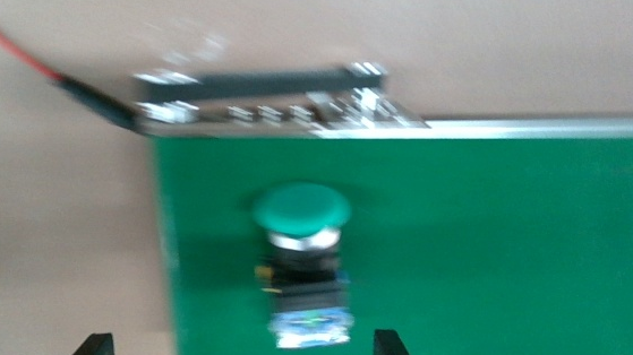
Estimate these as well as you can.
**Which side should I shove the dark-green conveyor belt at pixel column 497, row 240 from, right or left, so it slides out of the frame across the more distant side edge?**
right

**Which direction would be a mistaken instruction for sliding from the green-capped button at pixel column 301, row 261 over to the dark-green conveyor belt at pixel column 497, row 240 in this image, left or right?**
left

